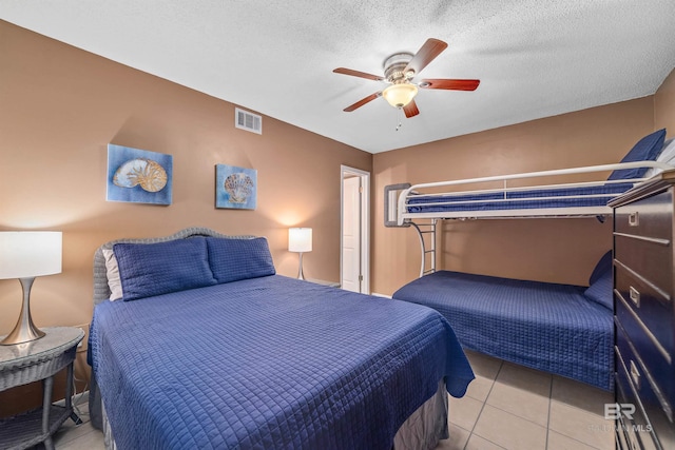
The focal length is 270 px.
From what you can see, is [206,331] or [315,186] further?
[315,186]

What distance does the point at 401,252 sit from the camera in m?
4.19

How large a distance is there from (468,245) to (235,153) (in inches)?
121

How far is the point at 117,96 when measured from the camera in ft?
6.79

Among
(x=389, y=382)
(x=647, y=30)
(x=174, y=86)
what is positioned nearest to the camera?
(x=389, y=382)

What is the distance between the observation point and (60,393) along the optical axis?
1.82 m

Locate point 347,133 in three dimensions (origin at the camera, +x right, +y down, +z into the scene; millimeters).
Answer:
(137, -1253, 3633)

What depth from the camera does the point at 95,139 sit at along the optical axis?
77.4 inches

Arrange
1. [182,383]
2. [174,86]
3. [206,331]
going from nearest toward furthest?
1. [182,383]
2. [206,331]
3. [174,86]

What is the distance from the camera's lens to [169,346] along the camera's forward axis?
43.3 inches

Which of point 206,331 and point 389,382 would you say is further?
point 206,331

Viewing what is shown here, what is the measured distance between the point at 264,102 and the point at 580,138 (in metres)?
3.37

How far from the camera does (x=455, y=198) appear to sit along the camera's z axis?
8.93ft

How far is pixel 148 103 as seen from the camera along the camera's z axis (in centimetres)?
223

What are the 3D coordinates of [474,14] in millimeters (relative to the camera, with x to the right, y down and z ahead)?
(803, -1240, 1564)

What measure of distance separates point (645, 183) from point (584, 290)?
94.1 inches

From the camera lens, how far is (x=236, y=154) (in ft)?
9.20

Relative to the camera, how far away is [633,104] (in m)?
2.57

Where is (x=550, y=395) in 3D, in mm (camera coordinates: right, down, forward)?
(1556, 1251, 1948)

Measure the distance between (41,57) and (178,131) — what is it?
870 millimetres

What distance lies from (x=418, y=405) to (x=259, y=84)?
2.60m

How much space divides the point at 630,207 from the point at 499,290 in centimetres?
175

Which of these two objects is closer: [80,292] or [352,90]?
[80,292]
